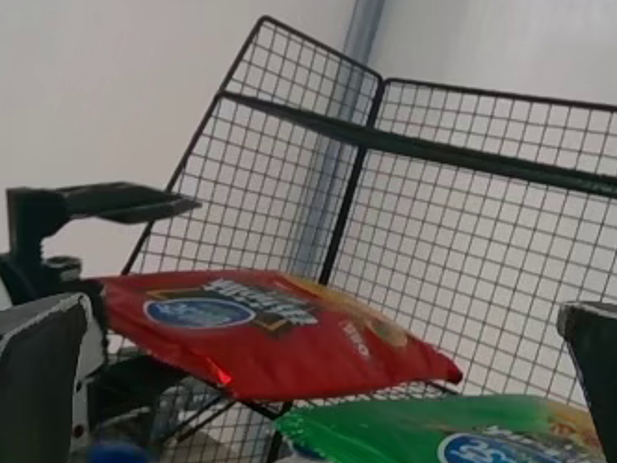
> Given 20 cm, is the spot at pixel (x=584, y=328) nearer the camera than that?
Yes
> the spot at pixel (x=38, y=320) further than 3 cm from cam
Yes
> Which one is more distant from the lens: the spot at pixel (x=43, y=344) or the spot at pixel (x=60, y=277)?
The spot at pixel (x=60, y=277)
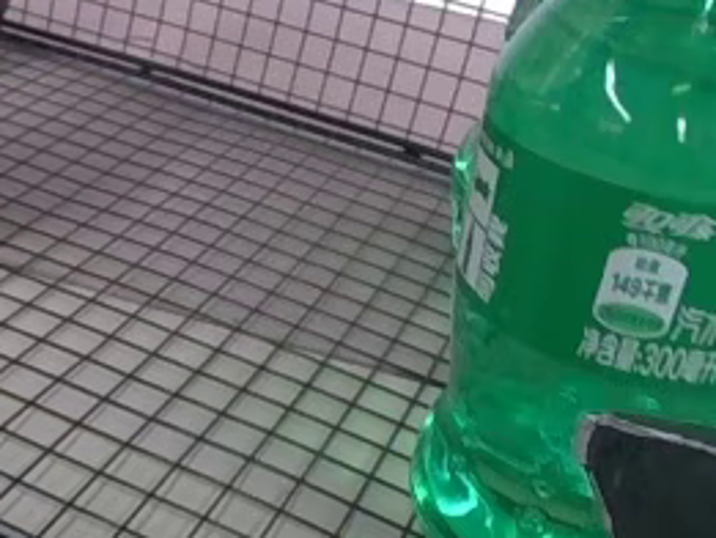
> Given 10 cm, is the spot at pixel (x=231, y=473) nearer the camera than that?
No
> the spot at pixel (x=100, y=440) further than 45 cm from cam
No
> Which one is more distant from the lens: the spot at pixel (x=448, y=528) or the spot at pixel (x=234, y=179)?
The spot at pixel (x=234, y=179)
